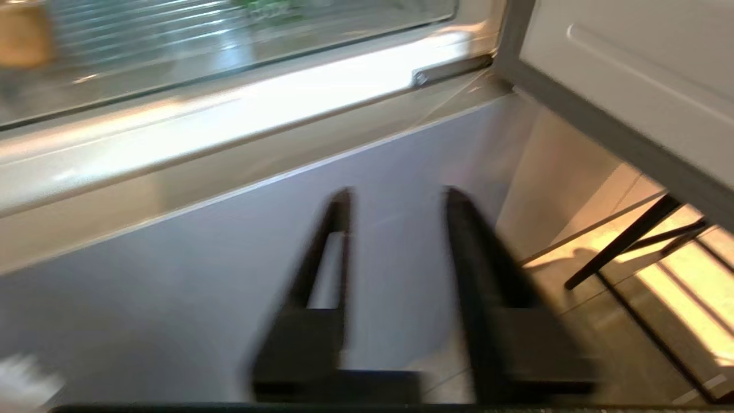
Prompt: Pick the farther one: the point at (x=608, y=290) or the point at (x=281, y=180).
Response: the point at (x=608, y=290)

Prompt: Tell me the distance from the viewpoint to the fridge drawer seen at (x=229, y=40). (Unit: centimeters)
Response: roughly 33.6 cm

Prompt: Range to the point at (x=658, y=290)? (Unit: centimeters)
Response: roughly 112.5 cm

Prompt: Distance of the point at (x=257, y=180) from the lens? (Unit: centimeters)
Response: roughly 31.6 cm

Prompt: Where along the depth axis is the point at (x=24, y=203), counting from the camera? (Unit: centimeters)
Response: roughly 29.7 cm

Prompt: What distance separates the point at (x=40, y=296) from the camera? (Unit: centimeters)
Response: roughly 28.7 cm

Prompt: Estimate the camera's range to the point at (x=20, y=272). (Unit: centimeters)
Response: roughly 26.6 cm

